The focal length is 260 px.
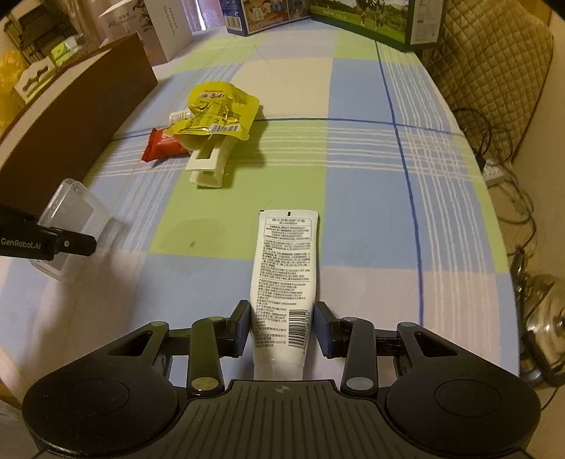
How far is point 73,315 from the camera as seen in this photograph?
0.621 ft

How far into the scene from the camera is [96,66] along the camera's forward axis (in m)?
0.23

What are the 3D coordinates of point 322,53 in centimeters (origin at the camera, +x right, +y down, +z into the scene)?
(6.5, -31.3, 34.4)

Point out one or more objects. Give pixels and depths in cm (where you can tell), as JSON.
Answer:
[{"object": "tube", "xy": [284, 278], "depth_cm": 15.4}, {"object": "metal pot", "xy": [544, 310]}]

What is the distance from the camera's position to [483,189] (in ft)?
0.66

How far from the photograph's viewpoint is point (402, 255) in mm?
183

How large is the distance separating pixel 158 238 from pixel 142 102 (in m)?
0.29

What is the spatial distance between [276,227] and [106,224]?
0.624 feet

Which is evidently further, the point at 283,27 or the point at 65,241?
the point at 283,27

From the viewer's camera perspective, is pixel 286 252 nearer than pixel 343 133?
Yes

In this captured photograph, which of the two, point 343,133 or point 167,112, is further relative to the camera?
point 167,112

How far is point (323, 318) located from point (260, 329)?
0.04 m

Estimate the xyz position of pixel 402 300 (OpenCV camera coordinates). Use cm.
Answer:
(8.3, 3.9, 16.7)

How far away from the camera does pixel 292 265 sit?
0.524 feet

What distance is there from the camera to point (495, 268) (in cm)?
16.3

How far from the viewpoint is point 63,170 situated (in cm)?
24.3

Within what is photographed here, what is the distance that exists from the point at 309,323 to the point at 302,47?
17.63 inches

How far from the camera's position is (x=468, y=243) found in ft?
0.58
